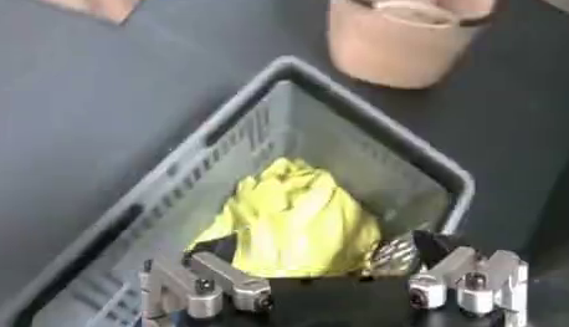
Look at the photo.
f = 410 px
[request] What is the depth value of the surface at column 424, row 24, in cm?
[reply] Somewhere near 62.7 centimeters.
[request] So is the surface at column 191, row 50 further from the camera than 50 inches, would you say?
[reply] No.
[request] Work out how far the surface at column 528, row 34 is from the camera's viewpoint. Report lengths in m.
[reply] Close to 0.926 meters.
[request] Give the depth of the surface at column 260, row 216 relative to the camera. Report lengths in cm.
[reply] That's 55.6 centimeters.
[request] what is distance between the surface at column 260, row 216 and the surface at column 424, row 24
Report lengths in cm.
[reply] They're about 39.2 centimeters apart.
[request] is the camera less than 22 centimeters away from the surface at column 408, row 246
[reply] No.
